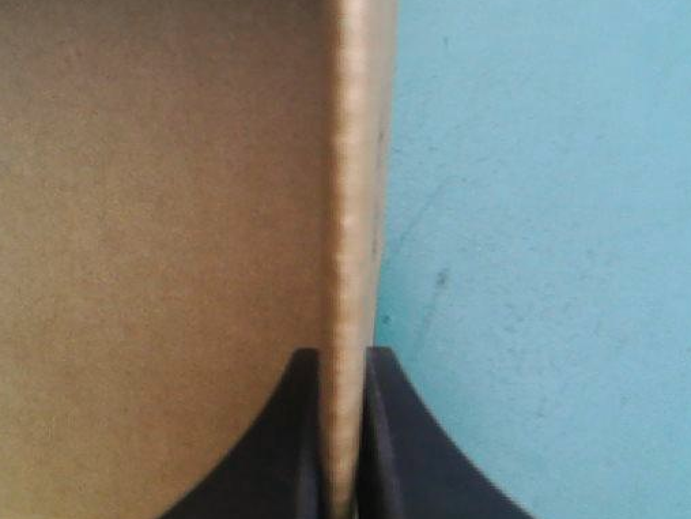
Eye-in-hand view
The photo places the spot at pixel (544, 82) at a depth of 395 mm.
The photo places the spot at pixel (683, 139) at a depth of 383 mm.
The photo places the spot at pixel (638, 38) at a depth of 395 mm.
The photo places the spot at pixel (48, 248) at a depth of 186 mm.
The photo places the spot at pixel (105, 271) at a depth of 187 mm.
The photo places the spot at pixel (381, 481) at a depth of 81 mm.
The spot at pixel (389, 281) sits 381 mm from the camera.
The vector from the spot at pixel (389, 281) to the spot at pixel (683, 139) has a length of 185 mm.
